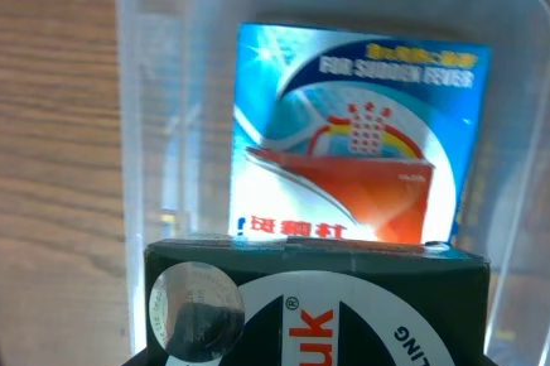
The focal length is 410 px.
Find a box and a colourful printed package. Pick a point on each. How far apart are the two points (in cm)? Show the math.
Box: at (318, 333), depth ≈ 7.1 cm
Colourful printed package: at (360, 102), depth ≈ 17.0 cm
Offset across the image ≈ 7.2 cm
Depth offset = 17.0 − 7.1 = 9.9 cm
Straight-line distance = √(offset across the image² + depth offset²) = √(7.2² + 9.9²) = 12.2 cm
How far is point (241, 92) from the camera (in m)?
0.17
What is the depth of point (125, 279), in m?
0.23
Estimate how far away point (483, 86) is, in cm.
16.7
